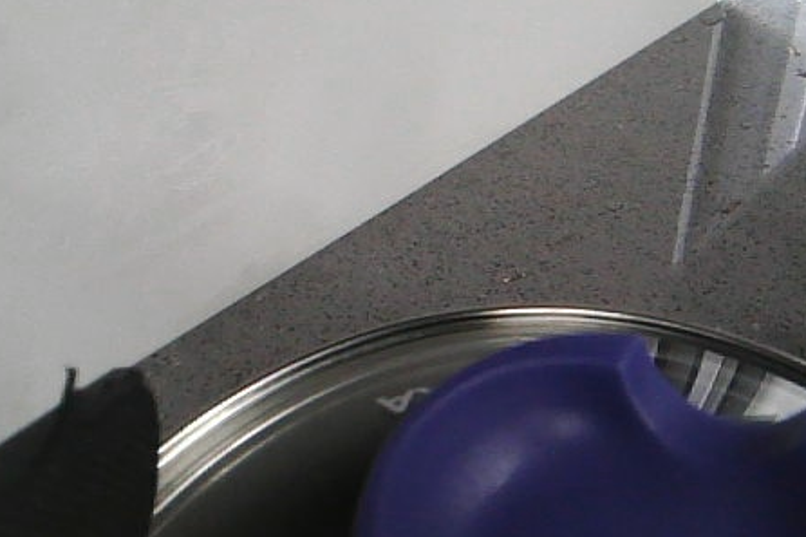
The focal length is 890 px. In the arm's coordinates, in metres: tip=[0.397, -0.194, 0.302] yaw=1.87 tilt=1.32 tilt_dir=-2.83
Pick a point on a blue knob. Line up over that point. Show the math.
Blue knob: at (642, 514)
Spot straight below the gripper: (494, 439)
Gap right in the image ≈ 0.017 m
Gap up in the image ≈ -0.014 m
Image right, in the arm's axes = (cos(yaw), sin(yaw)) = (cos(1.87), sin(1.87)) = (-0.295, 0.956)
Image up, in the arm's axes = (-sin(yaw), cos(yaw)) = (-0.956, -0.295)
Move = gap right × image right + gap up × image up = 0.017 × (-0.295, 0.956) + (-0.014) × (-0.956, -0.295) = (0.008, 0.020) m
New position = tip + move = (0.397, -0.194) + (0.008, 0.020) = (0.405, -0.174) m
Length of the move = √(0.008² + 0.020²) = 0.022 m
Lined up before moving (within 0.02 m)? 0.022 ≥ 0.02, so no
